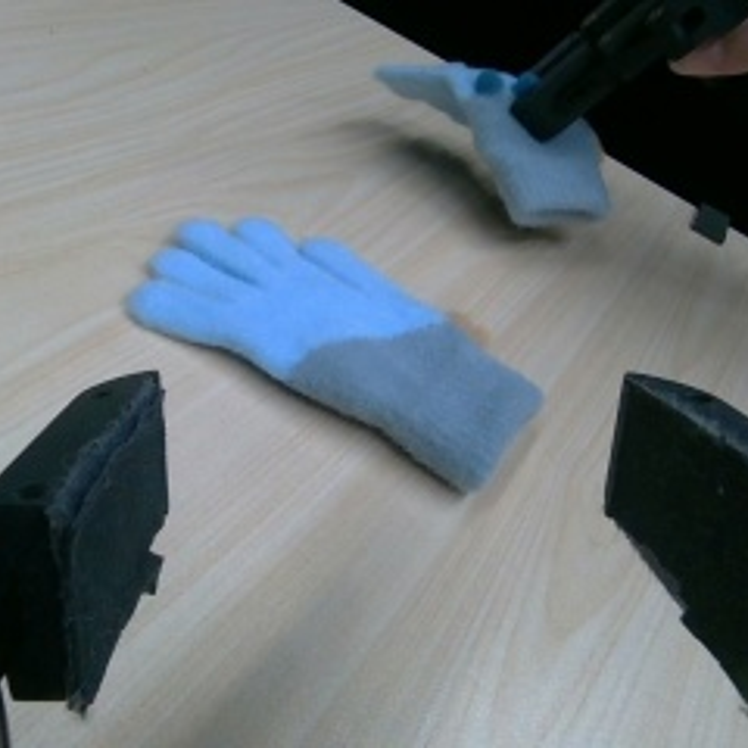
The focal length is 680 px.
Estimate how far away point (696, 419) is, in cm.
8.4
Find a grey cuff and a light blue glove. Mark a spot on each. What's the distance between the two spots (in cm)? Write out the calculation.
Grey cuff: at (416, 381), depth: about 20.8 cm
Light blue glove: at (254, 294), depth: about 22.3 cm
Difference in the image plane: about 5.9 cm
Depth difference = 22.3 - 20.8 = 1.5 cm
Total distance = sqrt(difference in the image plane^2 + depth difference^2) = sqrt(5.9^2 + 1.5^2) = 6.1 cm
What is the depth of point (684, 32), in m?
0.254
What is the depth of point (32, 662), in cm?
6.9
